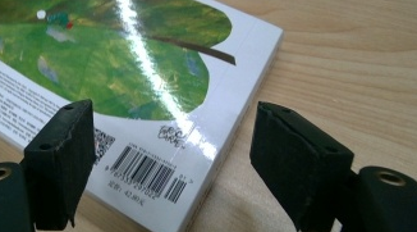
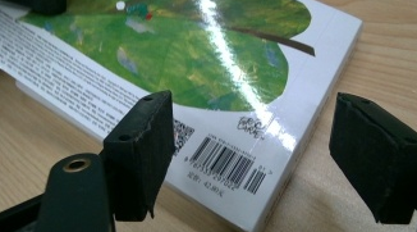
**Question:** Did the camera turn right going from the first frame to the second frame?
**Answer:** No

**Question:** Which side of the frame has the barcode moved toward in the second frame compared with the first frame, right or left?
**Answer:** Right

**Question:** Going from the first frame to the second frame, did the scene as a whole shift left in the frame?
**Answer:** No

